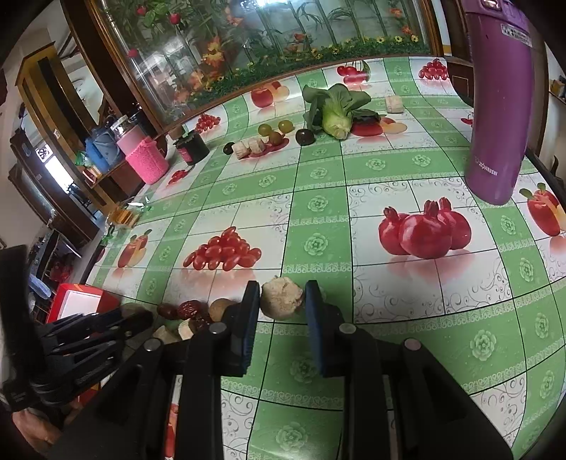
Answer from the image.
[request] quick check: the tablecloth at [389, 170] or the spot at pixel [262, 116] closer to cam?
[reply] The tablecloth at [389, 170] is closer to the camera.
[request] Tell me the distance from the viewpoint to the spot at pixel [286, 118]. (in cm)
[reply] About 39.7 centimetres from the camera.
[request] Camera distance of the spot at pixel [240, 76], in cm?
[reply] The depth is 99.3 centimetres.
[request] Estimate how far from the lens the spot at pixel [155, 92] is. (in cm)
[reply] Somewhere near 103.9 centimetres.
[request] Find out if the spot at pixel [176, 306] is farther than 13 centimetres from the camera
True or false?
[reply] True
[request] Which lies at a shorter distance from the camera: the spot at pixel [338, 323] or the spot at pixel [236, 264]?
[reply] The spot at pixel [338, 323] is closer to the camera.
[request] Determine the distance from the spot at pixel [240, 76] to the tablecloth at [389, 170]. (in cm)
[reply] Close to 118.6 centimetres.
